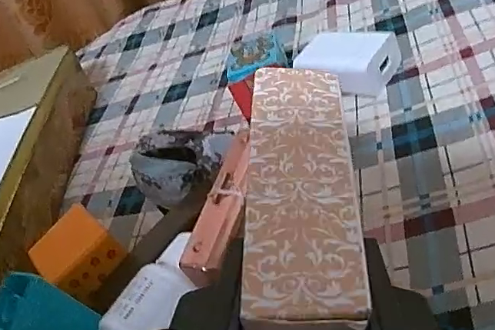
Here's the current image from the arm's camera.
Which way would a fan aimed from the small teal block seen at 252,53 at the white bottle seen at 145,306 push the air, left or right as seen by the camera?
left
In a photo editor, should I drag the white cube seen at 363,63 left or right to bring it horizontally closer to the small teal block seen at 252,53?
left
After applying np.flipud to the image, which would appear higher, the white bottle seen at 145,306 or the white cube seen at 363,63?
the white bottle
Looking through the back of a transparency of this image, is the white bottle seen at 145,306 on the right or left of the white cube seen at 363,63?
right
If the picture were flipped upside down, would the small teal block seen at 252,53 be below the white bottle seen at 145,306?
yes
